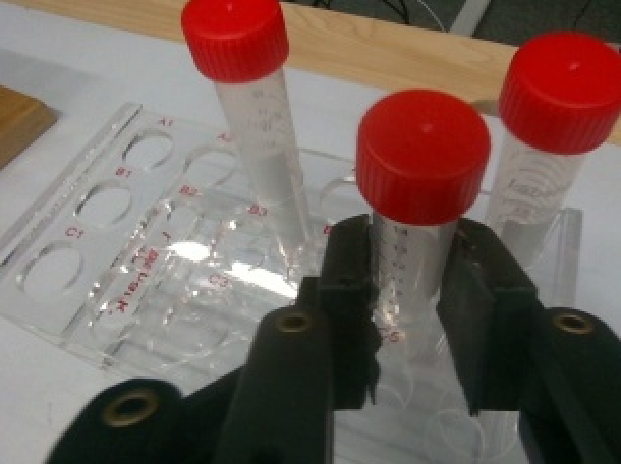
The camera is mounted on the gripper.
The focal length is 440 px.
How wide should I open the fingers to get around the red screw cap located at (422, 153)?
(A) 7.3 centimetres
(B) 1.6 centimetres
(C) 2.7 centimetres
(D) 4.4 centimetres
B
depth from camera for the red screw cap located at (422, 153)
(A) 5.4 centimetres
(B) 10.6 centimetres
A
